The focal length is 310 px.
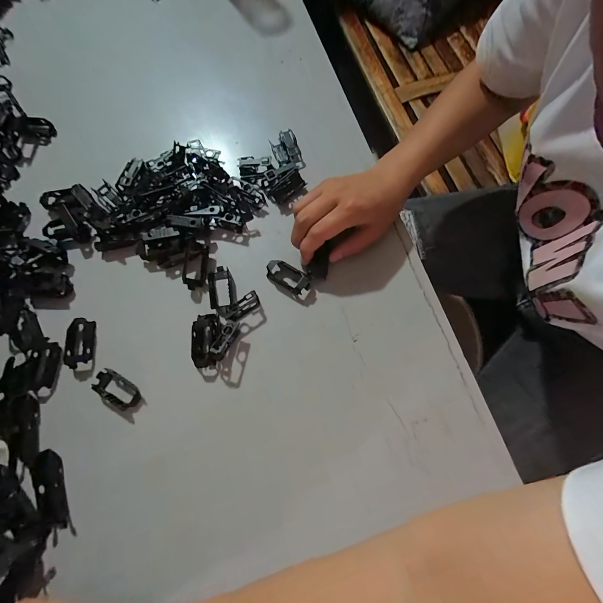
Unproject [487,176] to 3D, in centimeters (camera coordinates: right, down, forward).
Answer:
(39.8, -26.8, 65.7)

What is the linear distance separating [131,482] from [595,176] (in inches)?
17.66

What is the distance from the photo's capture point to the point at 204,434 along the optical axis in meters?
0.311

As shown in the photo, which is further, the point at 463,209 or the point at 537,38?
the point at 463,209

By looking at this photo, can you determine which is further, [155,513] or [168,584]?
[155,513]

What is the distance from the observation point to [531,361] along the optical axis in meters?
0.404

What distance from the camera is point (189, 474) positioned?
29.4 cm

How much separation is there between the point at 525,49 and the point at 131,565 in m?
0.541

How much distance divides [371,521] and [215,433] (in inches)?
6.48

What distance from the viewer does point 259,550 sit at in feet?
0.861

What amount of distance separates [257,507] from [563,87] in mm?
427

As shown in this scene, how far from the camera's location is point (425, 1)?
0.716 metres

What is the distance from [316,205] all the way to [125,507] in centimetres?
32.4

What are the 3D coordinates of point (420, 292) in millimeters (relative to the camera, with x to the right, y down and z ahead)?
(123, -9, 318)

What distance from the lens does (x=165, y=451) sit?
0.297 m

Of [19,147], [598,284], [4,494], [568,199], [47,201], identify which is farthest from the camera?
[19,147]

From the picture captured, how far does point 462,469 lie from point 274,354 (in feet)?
0.650

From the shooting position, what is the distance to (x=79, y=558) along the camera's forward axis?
0.257 meters

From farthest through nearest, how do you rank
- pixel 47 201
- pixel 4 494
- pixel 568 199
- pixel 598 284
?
pixel 47 201
pixel 4 494
pixel 568 199
pixel 598 284

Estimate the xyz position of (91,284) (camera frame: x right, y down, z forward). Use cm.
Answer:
(-41.0, -3.4, 59.8)

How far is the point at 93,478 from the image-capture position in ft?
0.916

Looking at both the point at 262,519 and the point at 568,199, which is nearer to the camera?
the point at 568,199

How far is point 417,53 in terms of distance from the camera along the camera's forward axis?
733 millimetres
